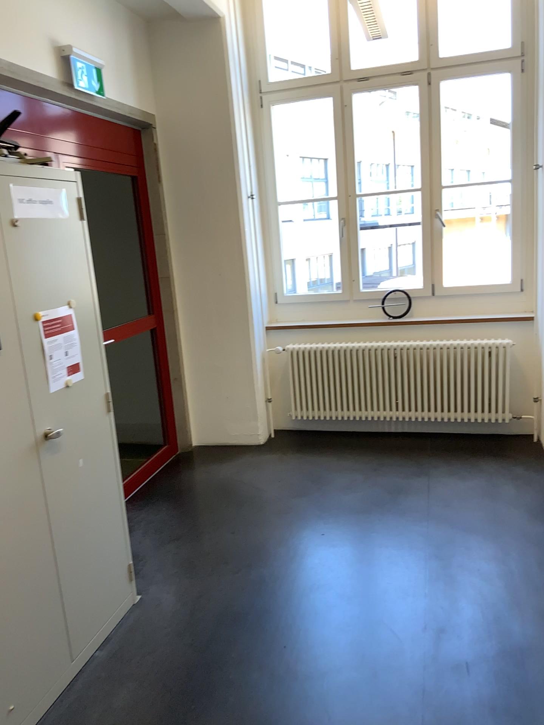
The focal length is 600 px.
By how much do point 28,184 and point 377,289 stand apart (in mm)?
3193

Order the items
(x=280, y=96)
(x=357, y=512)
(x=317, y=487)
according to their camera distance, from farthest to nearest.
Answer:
(x=280, y=96)
(x=317, y=487)
(x=357, y=512)

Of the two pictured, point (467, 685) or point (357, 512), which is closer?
point (467, 685)

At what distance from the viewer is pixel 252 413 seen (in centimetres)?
463

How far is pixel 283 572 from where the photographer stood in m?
2.88

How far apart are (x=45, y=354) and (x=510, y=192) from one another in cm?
348

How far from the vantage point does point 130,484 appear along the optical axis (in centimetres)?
403

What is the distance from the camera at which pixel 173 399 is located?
462 centimetres

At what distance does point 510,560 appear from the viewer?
2805 mm

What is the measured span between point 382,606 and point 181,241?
2930 millimetres

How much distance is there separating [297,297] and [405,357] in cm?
102

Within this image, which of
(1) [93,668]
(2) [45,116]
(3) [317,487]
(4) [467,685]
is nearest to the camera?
(4) [467,685]

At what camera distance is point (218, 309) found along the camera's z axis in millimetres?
4492

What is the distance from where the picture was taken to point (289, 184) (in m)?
4.74

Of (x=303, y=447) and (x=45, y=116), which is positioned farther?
(x=303, y=447)

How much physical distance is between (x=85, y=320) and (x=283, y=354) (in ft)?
8.20

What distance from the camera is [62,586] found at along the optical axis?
223 centimetres

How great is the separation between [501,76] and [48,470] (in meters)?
3.87

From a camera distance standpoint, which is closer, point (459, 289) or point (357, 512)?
point (357, 512)

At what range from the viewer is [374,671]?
2201mm

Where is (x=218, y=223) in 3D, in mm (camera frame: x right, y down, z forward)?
(-380, -945, 4359)

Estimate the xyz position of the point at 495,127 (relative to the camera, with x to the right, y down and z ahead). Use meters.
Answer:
(1.58, -1.60, 4.25)

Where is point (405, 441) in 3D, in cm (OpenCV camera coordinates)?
(100, 65, 449)
